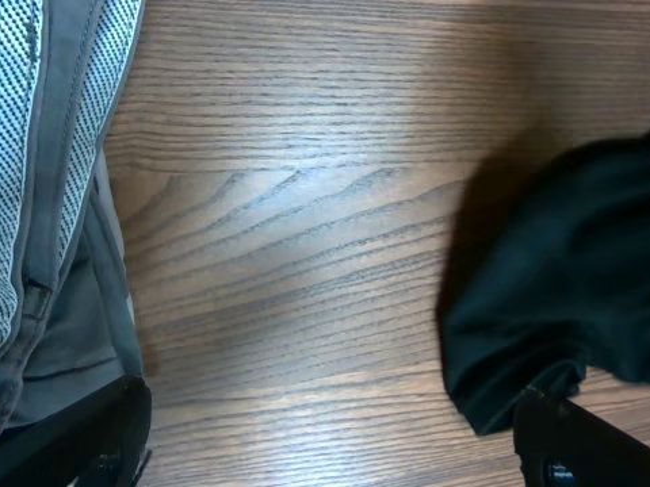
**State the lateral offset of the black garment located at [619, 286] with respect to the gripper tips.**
184 mm to the right

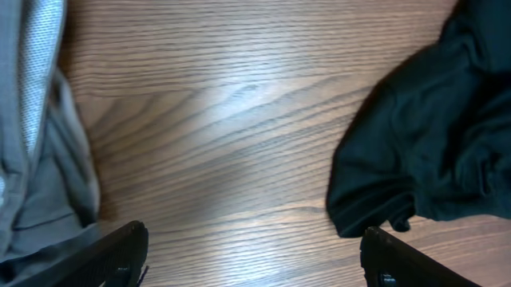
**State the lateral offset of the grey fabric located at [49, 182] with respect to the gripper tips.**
128 mm to the left

